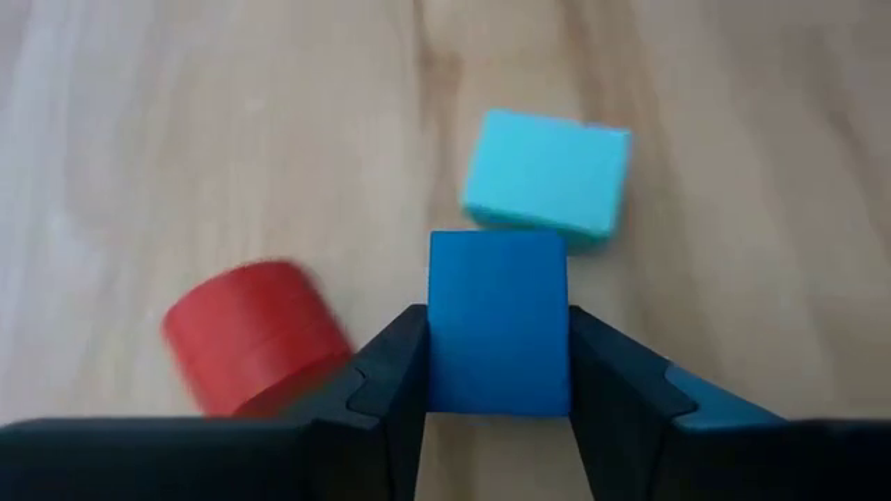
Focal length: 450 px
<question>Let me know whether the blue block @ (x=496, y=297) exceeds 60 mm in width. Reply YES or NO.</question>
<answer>NO</answer>
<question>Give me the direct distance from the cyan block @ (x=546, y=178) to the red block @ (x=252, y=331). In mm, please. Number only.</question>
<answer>75</answer>
